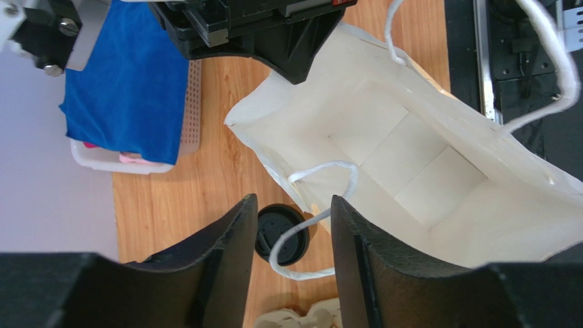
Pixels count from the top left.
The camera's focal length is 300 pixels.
**Question:** Is it the case that the surface at [294, 162] lies farther from the camera than the takeout coffee seen at [278, 235]? Yes or no?
**Answer:** no

**Question:** Can you see whether the surface at [400, 140] or the surface at [107, 124] is farther from the camera?
**Answer:** the surface at [107, 124]

**Question:** does the surface at [110, 184] sit closer to the lens than the surface at [199, 43] does
Yes or no?
**Answer:** no

**Question:** What's the camera's distance to the surface at [132, 37]? I need it in meters.
**Answer:** 0.463 m

